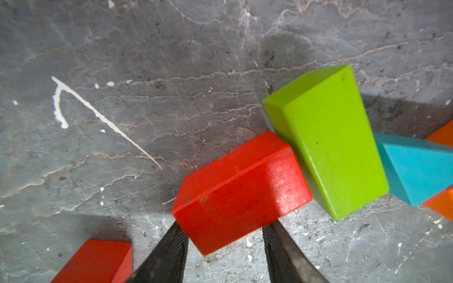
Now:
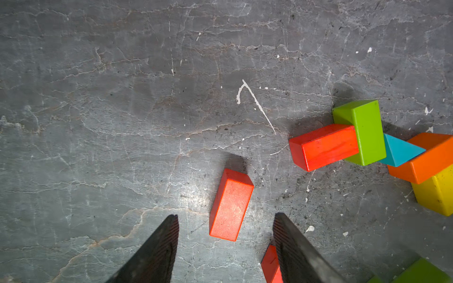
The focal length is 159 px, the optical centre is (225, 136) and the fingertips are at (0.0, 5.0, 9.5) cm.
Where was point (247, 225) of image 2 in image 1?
out of view
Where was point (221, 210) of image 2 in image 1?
out of view
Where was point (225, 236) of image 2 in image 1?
out of view
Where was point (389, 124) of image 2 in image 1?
[401, 102]
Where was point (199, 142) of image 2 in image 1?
[25, 208]
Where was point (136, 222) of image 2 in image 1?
out of view
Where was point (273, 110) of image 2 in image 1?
[141, 125]
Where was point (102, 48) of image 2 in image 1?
out of view
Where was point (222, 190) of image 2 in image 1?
out of view
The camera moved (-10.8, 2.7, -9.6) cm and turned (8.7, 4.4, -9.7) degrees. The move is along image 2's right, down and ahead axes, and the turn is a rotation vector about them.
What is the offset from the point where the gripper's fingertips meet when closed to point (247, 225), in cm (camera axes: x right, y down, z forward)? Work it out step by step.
Match in image 1: out of view, so can't triangulate
Estimated depth ≈ 19.6 cm
Right of the camera ≈ 2.7 cm
Down from the camera ≈ 10.3 cm
Offset = (right, down, depth) − fingertips = (2.7, 10.3, 19.6) − (0.0, 5.0, 9.5) = (2.7, 5.3, 10.1) cm
Would closing now pinch that exact spot? no
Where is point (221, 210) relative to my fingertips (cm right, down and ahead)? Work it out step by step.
Match in image 1: out of view, so can't triangulate
Estimated depth ≈ 15.9 cm
Right of the camera ≈ -0.4 cm
Down from the camera ≈ 7.0 cm
Offset = (right, down, depth) − fingertips = (-0.4, 7.0, 15.9) − (0.0, 5.0, 9.5) = (-0.4, 2.0, 6.4) cm
Would closing now pinch that exact spot? no
